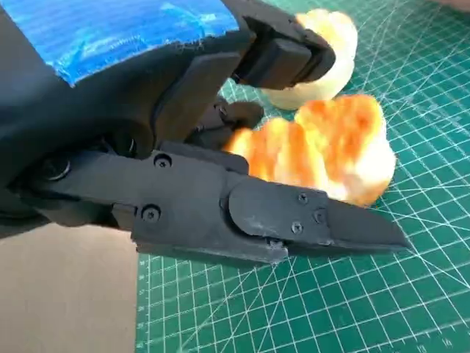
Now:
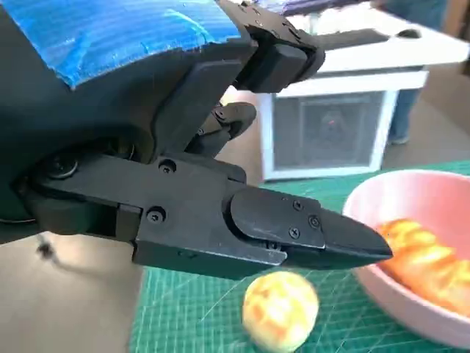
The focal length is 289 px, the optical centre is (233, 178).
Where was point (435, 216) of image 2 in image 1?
out of view
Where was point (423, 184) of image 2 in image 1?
out of view
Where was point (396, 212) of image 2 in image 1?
out of view
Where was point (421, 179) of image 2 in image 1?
out of view
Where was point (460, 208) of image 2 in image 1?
out of view
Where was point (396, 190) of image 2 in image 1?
out of view
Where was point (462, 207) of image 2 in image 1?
out of view
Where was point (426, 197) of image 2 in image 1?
out of view
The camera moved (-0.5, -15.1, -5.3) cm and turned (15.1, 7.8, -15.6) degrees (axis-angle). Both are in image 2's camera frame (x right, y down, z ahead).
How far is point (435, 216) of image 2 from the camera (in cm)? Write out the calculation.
In image 1: out of view, so can't triangulate
Estimated depth ≈ 34.2 cm
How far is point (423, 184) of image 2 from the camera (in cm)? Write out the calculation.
In image 1: out of view, so can't triangulate
Estimated depth ≈ 34.3 cm
